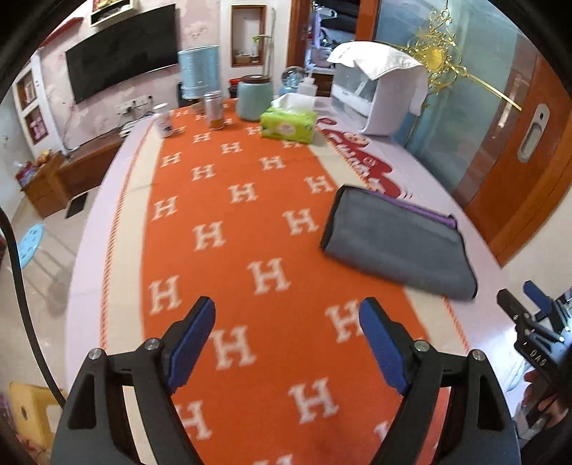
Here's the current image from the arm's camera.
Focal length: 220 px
The grey towel located at column 400, row 243 sits 33 cm from the camera.
From where the picture was taken, the can located at column 215, row 109 is about 50 cm away.
The distance between the lens and pixel column 315, row 277 is 30 cm.
The distance between the lens and pixel column 335, row 178 is 44 cm.
In camera coordinates, the small bottle located at column 163, row 122 has a depth of 48 cm.
From the lens, the teal jar located at column 252, row 97 is about 52 cm away.
The green tissue box located at column 289, row 125 is at a depth of 48 cm.
The white appliance located at column 379, row 93 has a depth from the camera of 45 cm.
